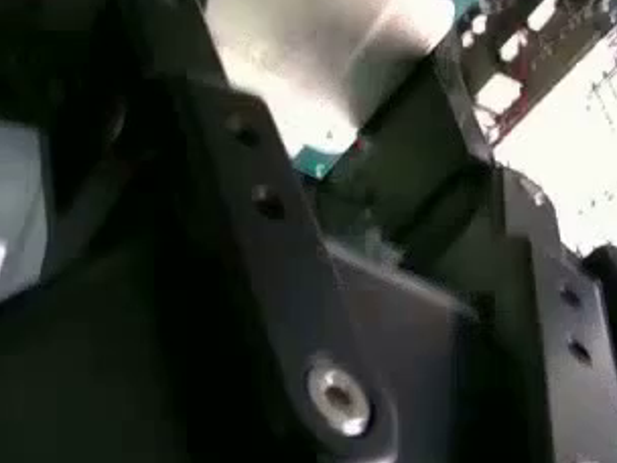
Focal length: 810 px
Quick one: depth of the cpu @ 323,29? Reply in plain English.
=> The z-distance from the camera to the cpu @ 323,29 is 5.7 in.
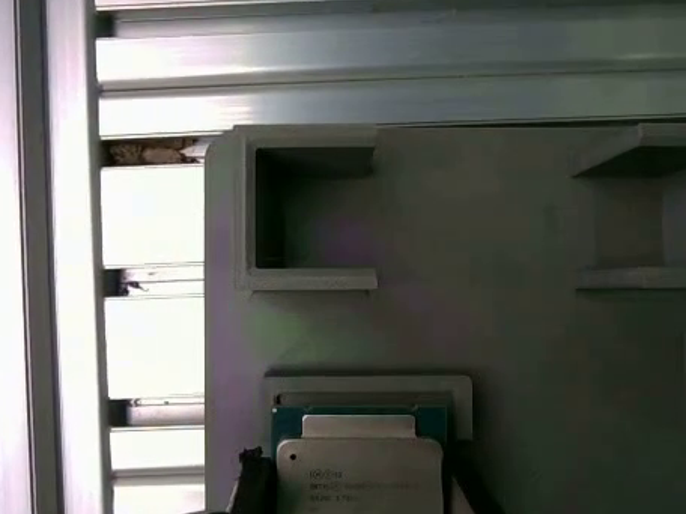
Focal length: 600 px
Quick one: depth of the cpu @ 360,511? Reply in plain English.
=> The z-distance from the camera to the cpu @ 360,511 is 5.8 in.
